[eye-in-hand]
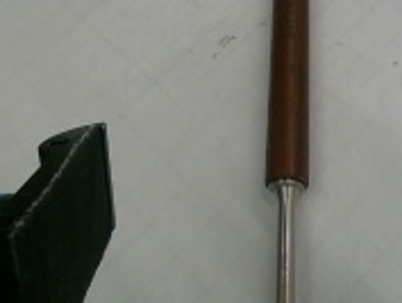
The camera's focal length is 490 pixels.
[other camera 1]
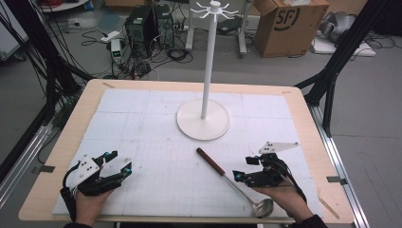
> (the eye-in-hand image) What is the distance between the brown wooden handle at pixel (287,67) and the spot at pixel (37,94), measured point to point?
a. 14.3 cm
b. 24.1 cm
a. 14.3 cm
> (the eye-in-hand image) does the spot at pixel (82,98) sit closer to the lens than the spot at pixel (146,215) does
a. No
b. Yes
a. No
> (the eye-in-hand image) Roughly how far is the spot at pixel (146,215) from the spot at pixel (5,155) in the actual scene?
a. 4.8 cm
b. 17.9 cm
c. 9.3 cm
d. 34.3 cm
c. 9.3 cm
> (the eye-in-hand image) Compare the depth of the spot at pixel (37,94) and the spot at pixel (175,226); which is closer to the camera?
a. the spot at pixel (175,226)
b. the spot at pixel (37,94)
a. the spot at pixel (175,226)
